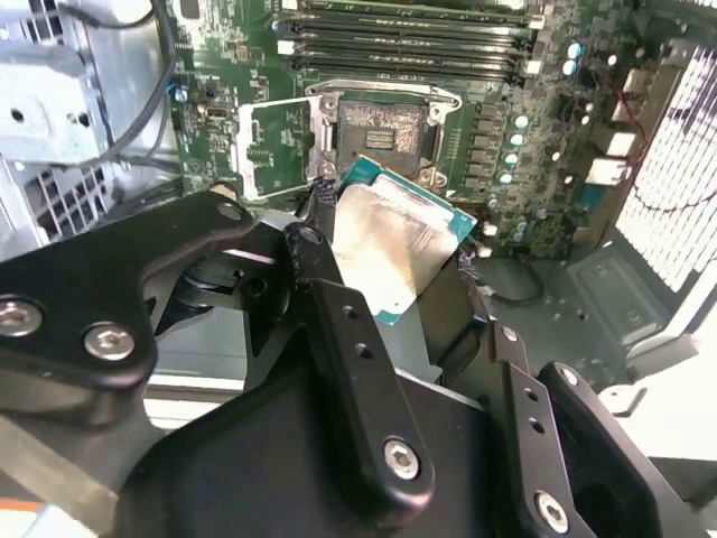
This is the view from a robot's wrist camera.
Judge whether the cpu cover at <273, 146> lies more than 6 inches away from the camera.
Answer:
Yes
How far from the camera would you say the spot at pixel <185, 280> is (inches)? No need to be exact. Digits only.
Answer:
4
How distant is the spot at pixel <485, 237> from the cpu cover at <273, 146> (inches)? No need to be exact. Digits only.
Answer:
7
distance from camera to the spot at pixel <485, 237> (inches)? No need to be exact. Digits only.
Answer:
13
Give me the depth of the spot at pixel <160, 367>. Measure in inches. No need to be exact. Digits only.
Answer:
9
distance from camera to the spot at pixel <329, 288> (inches)? No need to be exact. Digits only.
Answer:
4
Can you see whether the spot at pixel <540, 430> or the spot at pixel <391, 456> is farther from the camera?
Answer:
spot at pixel <540, 430>
